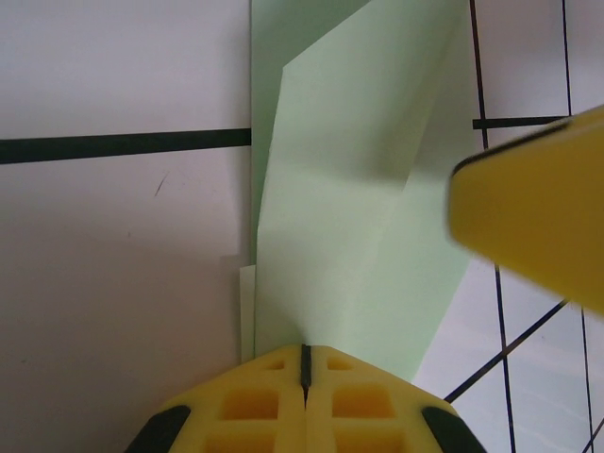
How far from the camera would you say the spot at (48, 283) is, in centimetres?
Approximately 6.4 centimetres.
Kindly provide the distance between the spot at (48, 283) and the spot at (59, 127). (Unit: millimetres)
Approximately 27 millimetres.
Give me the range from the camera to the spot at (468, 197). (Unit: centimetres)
Approximately 6.9 centimetres.
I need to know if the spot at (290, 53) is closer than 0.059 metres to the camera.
Nope.
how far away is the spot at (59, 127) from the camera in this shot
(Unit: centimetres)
Approximately 6.5 centimetres.
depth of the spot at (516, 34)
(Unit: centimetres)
Approximately 17.1 centimetres.
